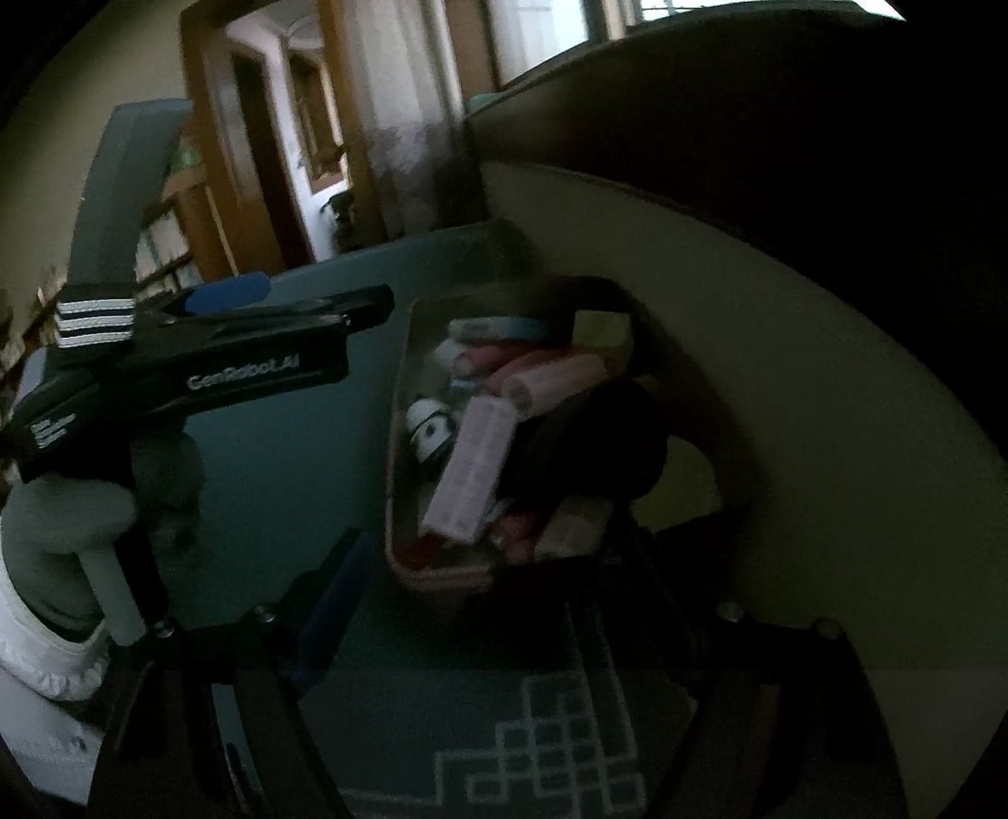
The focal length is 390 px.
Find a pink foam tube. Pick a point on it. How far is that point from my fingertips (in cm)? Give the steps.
Where the fingertips would meet: at (499, 538), depth ≈ 12.9 cm
Pink foam tube: at (477, 360), depth ≈ 24.9 cm
Forward = object depth - fingertip depth = 24.9 - 12.9 = 12.0 cm
Right of the fingertips ≈ -1.3 cm
Down from the fingertips ≈ -8.3 cm
Distance = √(forward² + right² + down²) = √(12.0² + (-1.3)² + (-8.3)²) = 14.6 cm
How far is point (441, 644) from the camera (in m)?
0.17
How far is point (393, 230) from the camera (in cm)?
76.4
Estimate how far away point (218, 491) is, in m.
0.27
